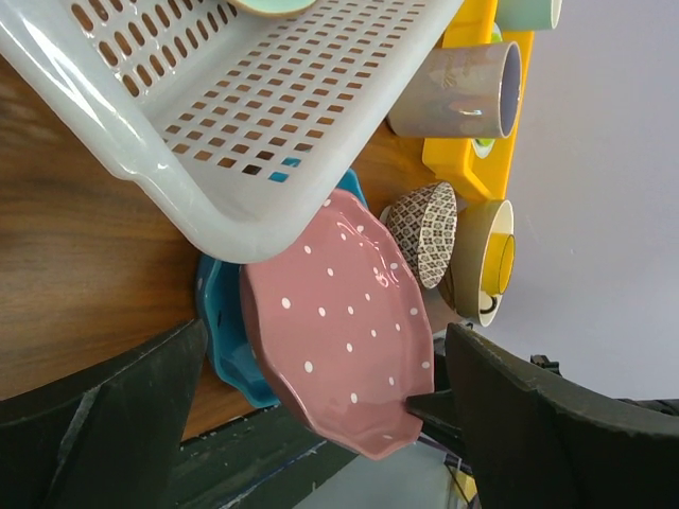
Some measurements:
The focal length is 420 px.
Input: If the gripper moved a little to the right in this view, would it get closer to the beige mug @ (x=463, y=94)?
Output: Yes.
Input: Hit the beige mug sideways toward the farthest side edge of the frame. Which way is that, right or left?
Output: Left.
